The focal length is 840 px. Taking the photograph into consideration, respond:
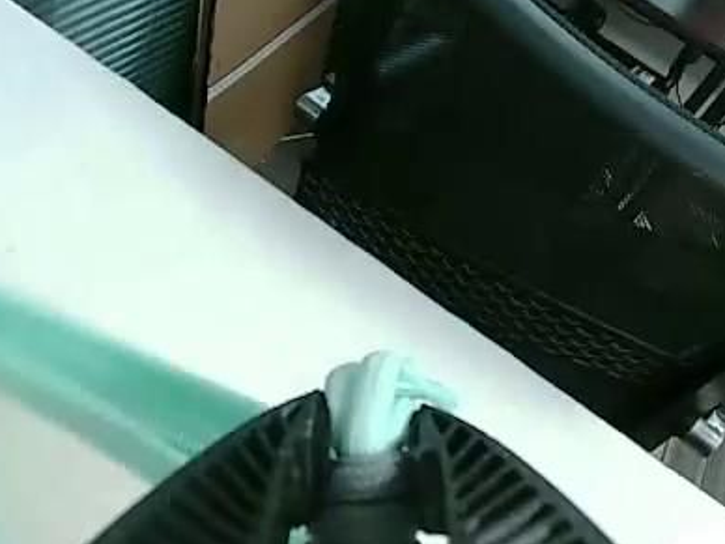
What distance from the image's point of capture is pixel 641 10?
1.189 meters

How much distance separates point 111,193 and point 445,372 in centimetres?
24.2

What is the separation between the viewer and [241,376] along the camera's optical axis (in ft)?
1.611

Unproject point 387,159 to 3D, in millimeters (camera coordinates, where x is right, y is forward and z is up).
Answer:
(22, 738, 98)

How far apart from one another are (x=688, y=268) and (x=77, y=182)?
1.383ft

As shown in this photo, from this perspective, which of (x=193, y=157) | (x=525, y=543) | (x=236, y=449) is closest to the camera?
(x=525, y=543)

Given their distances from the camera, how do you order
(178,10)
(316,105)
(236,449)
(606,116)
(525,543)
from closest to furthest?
(525,543) < (236,449) < (606,116) < (316,105) < (178,10)

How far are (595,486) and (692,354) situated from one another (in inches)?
8.34

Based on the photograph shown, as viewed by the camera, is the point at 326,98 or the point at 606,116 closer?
the point at 606,116

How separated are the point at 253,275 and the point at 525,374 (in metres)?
0.194

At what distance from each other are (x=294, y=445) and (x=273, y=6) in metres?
1.359

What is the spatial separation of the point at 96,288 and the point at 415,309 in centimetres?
20.4

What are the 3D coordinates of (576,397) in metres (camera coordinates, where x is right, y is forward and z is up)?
(0.205, 0.796, -0.120)

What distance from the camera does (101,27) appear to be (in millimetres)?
1221

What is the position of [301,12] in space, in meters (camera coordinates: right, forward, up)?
(-0.107, 1.511, 0.461)

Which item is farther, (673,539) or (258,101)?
(258,101)

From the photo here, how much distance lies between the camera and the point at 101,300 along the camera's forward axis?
493mm

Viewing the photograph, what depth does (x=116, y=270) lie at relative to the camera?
0.509m

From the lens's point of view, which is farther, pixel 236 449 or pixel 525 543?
pixel 236 449

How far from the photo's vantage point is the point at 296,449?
0.124 metres

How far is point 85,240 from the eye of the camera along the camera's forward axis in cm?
51.5

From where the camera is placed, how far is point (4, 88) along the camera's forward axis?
1.865 feet

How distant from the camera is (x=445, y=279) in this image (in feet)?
2.514
